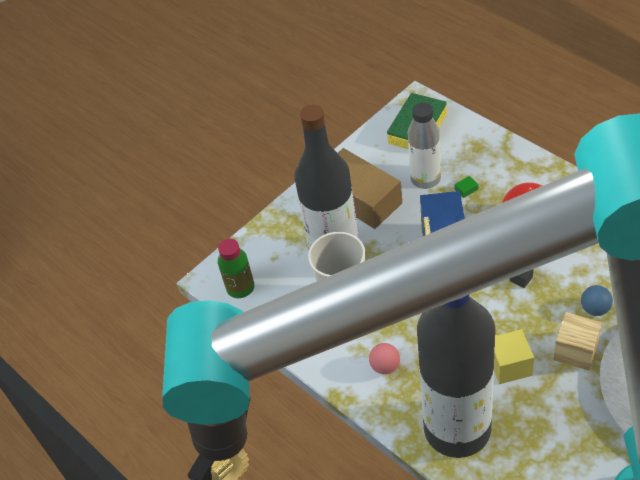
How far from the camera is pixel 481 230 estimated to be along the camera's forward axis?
29.90 inches

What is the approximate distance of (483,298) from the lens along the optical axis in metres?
1.426

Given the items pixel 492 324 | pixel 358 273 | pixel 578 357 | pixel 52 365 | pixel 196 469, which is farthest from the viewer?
pixel 52 365

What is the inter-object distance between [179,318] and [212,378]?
2.86 inches

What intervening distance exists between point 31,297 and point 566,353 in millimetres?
1746

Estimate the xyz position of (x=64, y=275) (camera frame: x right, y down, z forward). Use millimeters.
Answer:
(-696, 97, 2711)

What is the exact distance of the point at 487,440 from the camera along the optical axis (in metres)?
1.281

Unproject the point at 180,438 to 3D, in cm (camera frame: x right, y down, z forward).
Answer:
(-33.0, 47.0, 235.7)

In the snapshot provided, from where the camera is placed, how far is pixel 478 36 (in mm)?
3128

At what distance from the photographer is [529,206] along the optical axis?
0.749 meters

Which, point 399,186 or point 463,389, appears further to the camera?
point 399,186

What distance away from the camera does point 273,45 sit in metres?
3.214

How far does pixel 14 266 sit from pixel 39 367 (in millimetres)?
359

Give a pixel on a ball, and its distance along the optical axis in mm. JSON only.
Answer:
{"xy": [384, 358], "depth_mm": 1335}

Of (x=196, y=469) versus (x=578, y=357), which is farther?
(x=578, y=357)

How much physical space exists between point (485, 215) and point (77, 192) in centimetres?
229.5

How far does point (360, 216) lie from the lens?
1533 millimetres

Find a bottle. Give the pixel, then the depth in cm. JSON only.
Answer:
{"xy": [323, 182], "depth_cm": 132.8}

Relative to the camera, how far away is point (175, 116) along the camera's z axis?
3.057m
